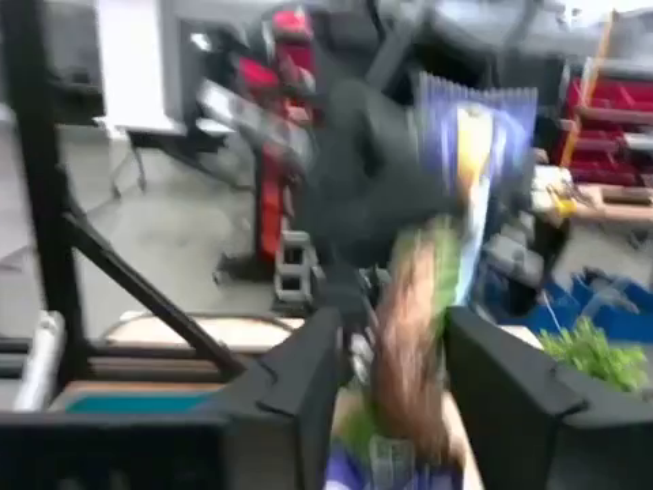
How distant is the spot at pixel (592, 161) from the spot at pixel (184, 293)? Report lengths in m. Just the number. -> 4.152
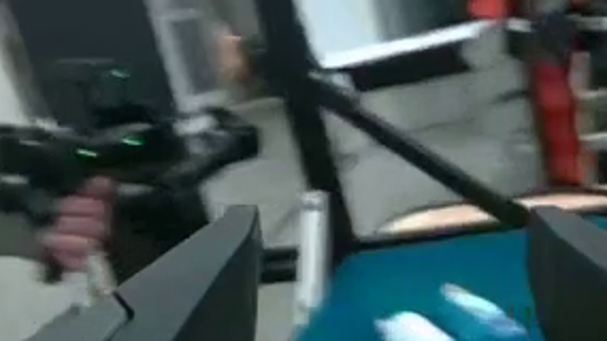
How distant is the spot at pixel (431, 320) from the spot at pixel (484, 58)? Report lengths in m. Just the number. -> 2.306
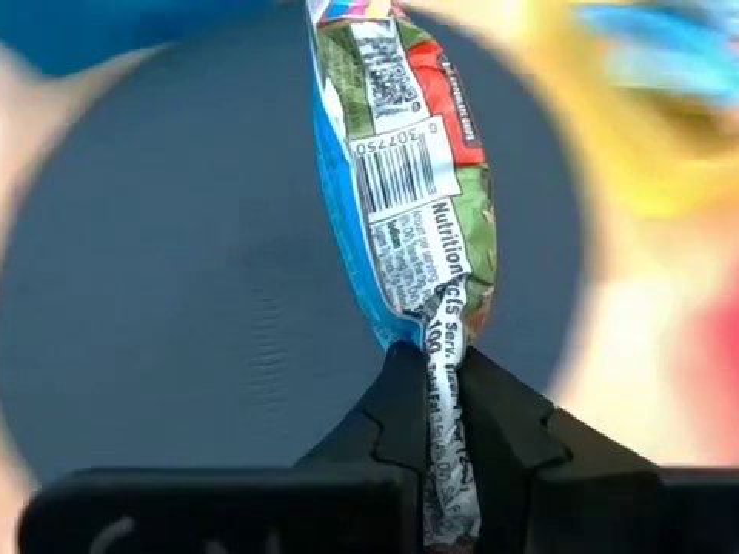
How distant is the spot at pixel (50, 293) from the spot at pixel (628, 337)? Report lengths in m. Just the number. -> 0.343
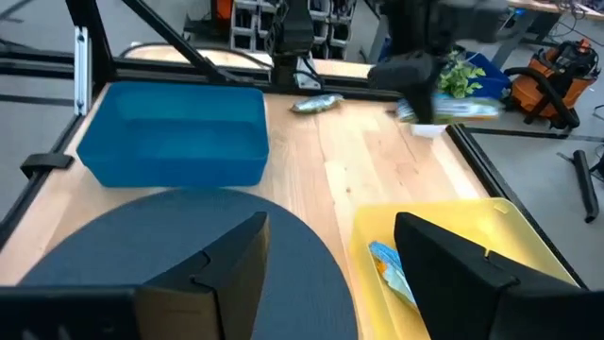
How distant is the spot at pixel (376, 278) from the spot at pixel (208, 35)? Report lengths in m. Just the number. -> 2.598
